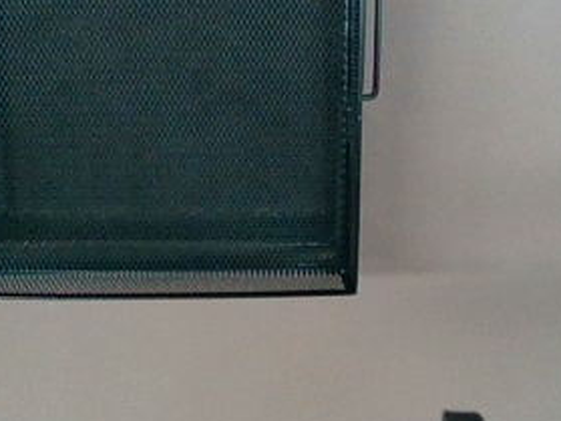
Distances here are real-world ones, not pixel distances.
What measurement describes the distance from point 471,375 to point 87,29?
389 millimetres

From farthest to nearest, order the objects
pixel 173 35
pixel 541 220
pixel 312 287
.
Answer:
pixel 541 220 → pixel 173 35 → pixel 312 287

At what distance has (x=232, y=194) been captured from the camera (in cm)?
56.5

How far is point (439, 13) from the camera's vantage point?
54.6cm

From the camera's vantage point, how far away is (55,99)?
0.543 meters

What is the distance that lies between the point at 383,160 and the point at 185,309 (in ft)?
0.609

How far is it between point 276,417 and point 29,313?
20.7 centimetres

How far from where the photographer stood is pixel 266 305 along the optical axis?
1.962 ft

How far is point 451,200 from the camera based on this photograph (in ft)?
1.907

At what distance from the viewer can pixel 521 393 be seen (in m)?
0.623

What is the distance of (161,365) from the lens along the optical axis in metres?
0.608

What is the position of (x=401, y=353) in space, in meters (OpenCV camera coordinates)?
(0.093, 0.109, 0.611)

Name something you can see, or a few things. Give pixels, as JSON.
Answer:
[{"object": "black mesh basket", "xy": [135, 105]}]

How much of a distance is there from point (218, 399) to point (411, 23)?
0.321 metres

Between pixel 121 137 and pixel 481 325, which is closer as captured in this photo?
pixel 121 137

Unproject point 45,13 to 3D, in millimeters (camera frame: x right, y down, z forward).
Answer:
(-163, -137, 527)

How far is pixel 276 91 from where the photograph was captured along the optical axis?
548 mm

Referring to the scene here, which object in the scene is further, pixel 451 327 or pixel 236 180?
pixel 451 327
